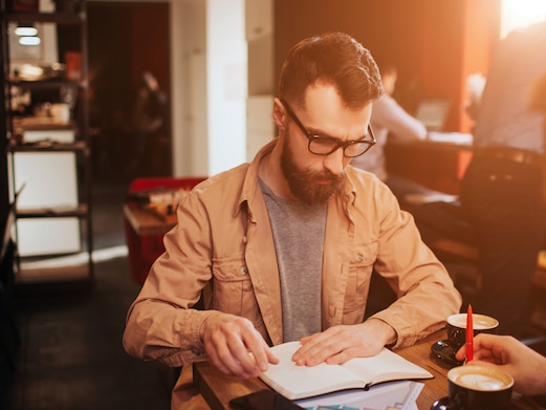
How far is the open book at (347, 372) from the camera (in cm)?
129.5
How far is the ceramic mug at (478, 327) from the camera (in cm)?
145.4
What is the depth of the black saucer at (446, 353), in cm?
143.2
